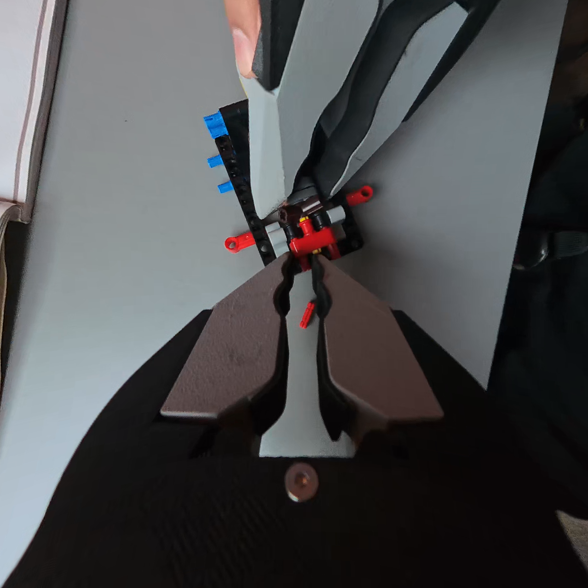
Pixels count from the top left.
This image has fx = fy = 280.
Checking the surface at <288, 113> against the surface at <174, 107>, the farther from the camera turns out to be the surface at <174, 107>.
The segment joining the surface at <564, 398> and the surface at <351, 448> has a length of 0.15m.
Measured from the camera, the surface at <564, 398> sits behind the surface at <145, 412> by 0.12m.
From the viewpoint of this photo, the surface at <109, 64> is 0.16m away.
